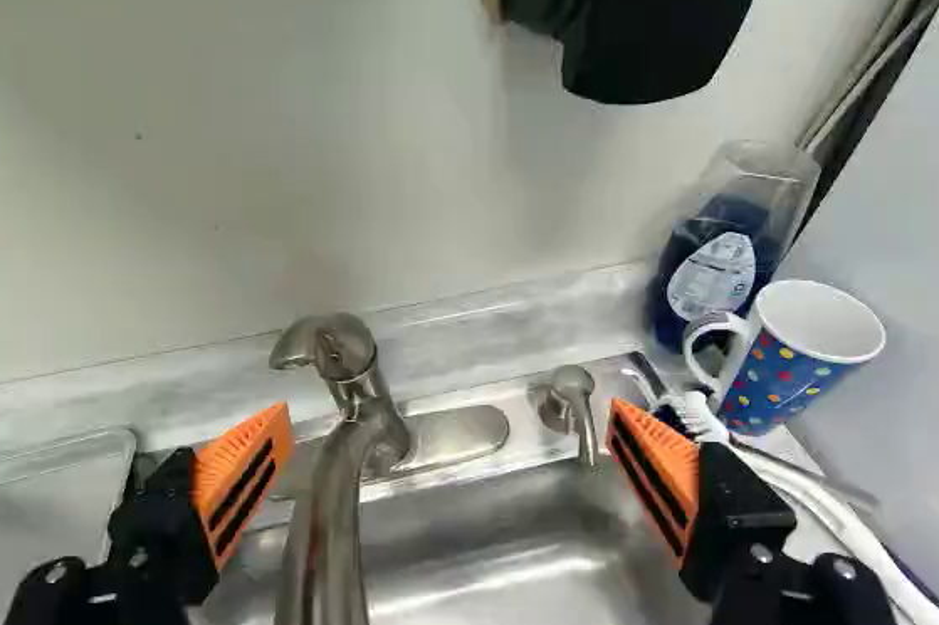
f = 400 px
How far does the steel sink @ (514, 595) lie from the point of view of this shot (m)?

It's about 0.484 meters away.

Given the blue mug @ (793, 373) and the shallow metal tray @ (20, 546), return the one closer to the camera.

The blue mug is closer.

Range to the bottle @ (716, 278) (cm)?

It's roughly 35.7 centimeters from the lens.

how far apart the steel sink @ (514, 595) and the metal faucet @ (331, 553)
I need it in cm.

41.3 centimeters

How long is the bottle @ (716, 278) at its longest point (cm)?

It measures roughly 21.1 centimeters.

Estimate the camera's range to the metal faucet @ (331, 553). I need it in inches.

6.9 inches or so.

